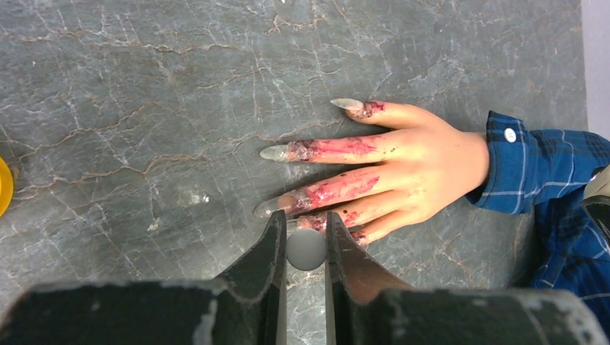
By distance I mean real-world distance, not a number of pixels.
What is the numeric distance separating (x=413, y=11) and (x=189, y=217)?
0.250 metres

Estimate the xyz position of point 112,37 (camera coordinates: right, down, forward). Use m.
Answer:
(-0.087, -0.061, 0.154)

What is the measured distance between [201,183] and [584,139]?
0.467 m

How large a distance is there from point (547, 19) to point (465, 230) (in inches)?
14.76

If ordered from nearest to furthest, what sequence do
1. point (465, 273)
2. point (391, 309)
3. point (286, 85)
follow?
point (391, 309) < point (286, 85) < point (465, 273)

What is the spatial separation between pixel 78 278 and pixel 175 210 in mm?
47

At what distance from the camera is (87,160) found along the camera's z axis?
0.480ft

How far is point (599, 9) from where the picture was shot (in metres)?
0.597

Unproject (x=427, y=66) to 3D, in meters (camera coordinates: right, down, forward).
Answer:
(0.109, -0.094, 0.296)

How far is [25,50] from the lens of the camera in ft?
0.446

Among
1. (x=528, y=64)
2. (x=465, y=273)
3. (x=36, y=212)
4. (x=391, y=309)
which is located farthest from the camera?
(x=528, y=64)

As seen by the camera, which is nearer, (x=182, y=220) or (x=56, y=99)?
(x=56, y=99)

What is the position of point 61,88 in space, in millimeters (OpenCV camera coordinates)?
(-102, -35, 142)

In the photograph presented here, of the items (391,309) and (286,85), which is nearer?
(391,309)

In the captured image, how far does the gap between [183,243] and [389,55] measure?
0.206 m

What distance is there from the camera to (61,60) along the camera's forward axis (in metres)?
0.143

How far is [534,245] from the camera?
16.62 inches

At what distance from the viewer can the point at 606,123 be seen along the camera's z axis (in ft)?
1.953

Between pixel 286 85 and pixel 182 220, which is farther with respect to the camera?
pixel 286 85

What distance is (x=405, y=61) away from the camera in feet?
0.913

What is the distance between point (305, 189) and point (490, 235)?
26.2 centimetres

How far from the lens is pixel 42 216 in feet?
0.448

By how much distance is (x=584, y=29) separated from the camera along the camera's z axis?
2.010ft
